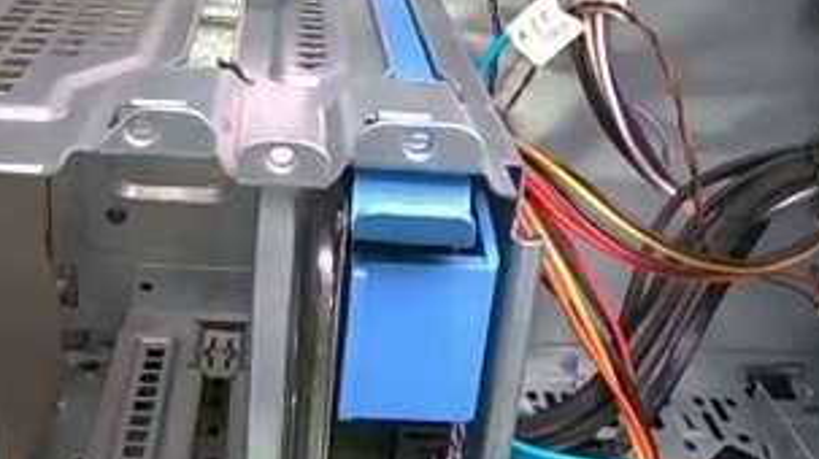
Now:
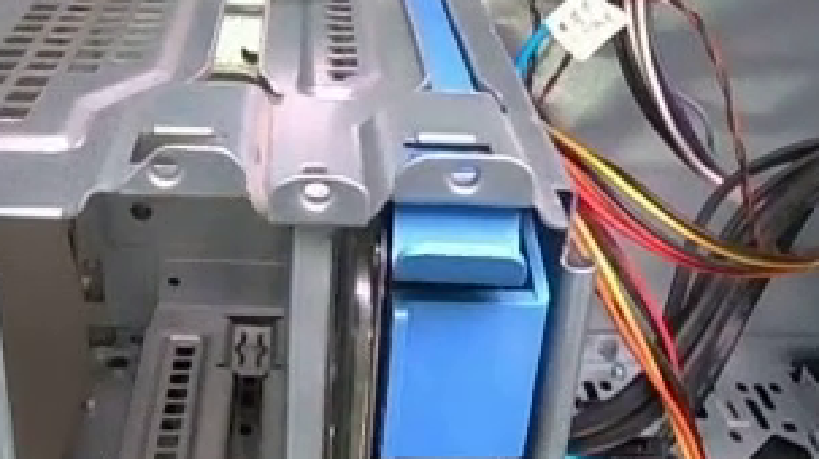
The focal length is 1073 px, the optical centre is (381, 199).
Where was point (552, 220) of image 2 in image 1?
[501, 189]
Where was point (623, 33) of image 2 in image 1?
[581, 45]
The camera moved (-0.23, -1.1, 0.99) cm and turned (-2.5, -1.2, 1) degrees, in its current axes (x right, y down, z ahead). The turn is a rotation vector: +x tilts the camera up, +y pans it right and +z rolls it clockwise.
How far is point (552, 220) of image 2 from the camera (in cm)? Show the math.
Match in image 1: (501, 189)
Lens distortion: small
Corrected for the turn = (501, 189) rotated by (2.5, 1.2, -1) degrees = (523, 140)
Parallax in y = 140 - 220 = -80 px
Pixels from centre = 140 - 199 = -59 px
Depth = (focal length * move down - pixels from centre * move ahead) / parallax = (1073 * (-1.1) - (-59) * 0.99) / (-80) = (-1180.3 - (-58.41)) / (-80) = -1121.89 / (-80) = 14.0 cm
